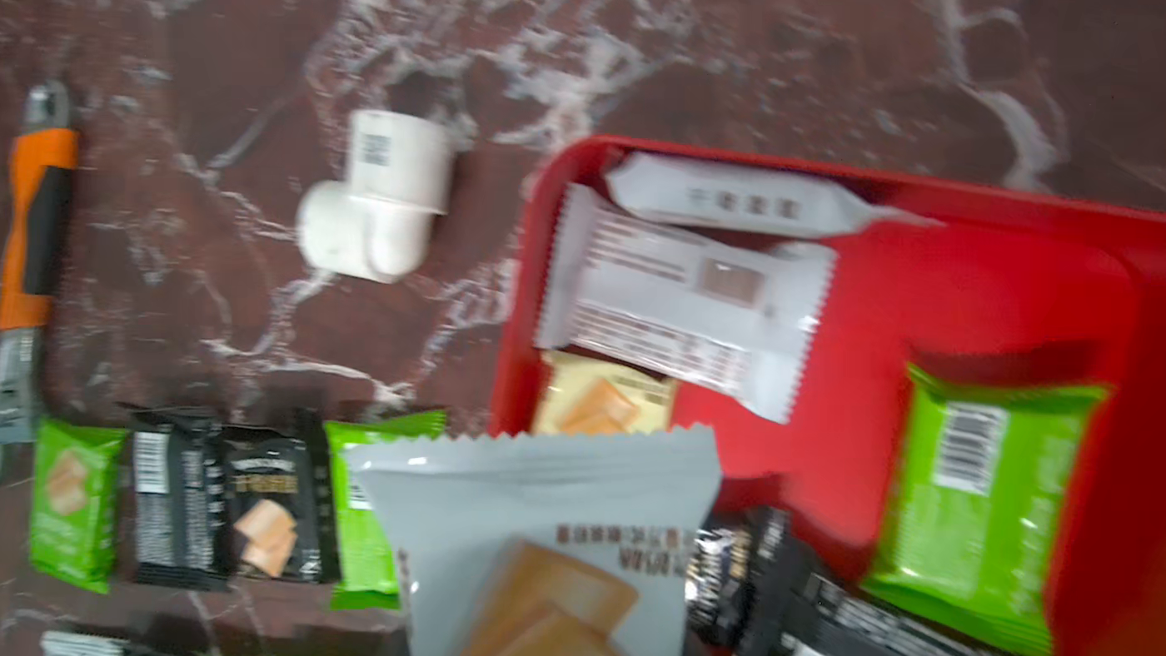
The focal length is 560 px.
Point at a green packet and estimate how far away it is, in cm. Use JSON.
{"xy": [959, 568], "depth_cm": 17.8}
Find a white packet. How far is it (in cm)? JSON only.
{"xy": [670, 300], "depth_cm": 19.4}
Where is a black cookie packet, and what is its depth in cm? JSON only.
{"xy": [276, 460], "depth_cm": 24.2}
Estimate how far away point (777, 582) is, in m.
0.193
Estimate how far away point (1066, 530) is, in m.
0.180
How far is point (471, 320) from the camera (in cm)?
23.4
